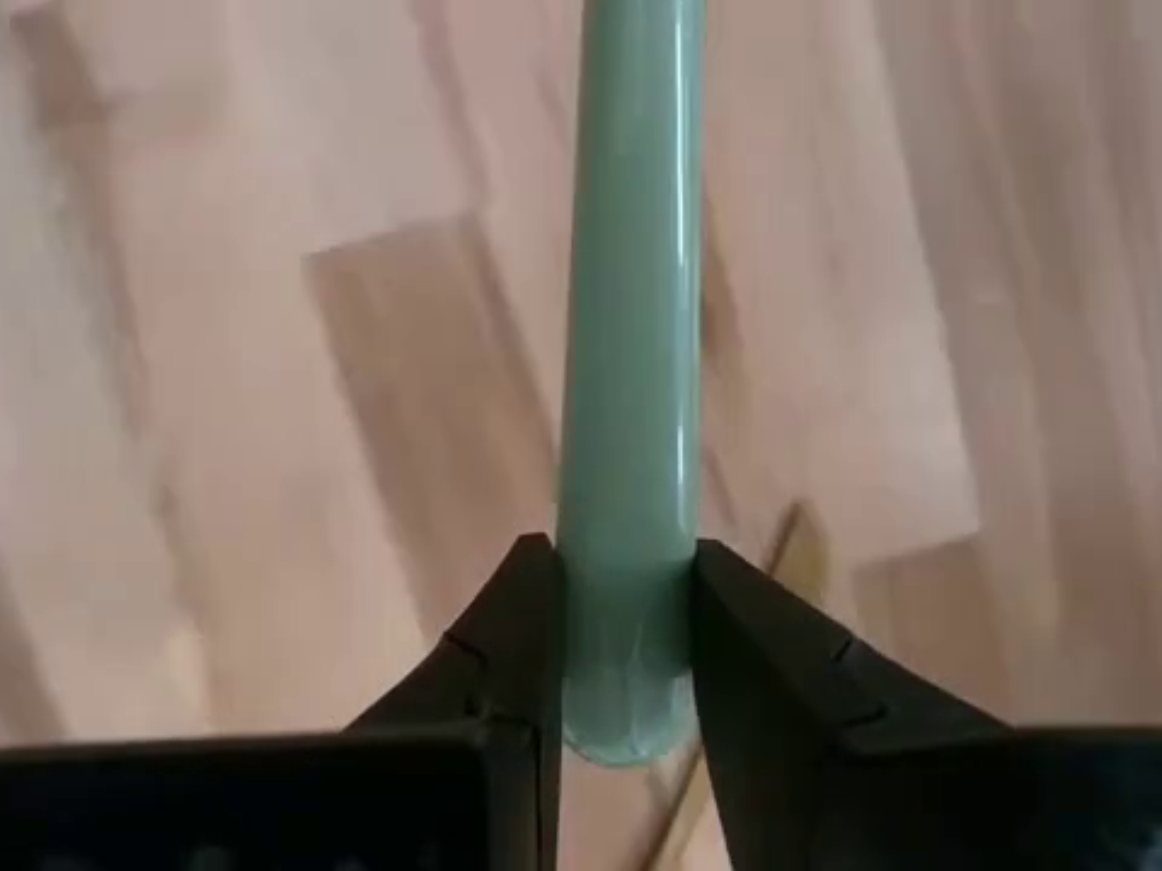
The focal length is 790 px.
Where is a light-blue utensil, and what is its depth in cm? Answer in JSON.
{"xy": [633, 339], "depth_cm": 8.9}
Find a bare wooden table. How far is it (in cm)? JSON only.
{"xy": [141, 364], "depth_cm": 17.2}
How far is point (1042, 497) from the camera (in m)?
0.180
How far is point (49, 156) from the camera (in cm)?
16.5
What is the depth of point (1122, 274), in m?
0.173
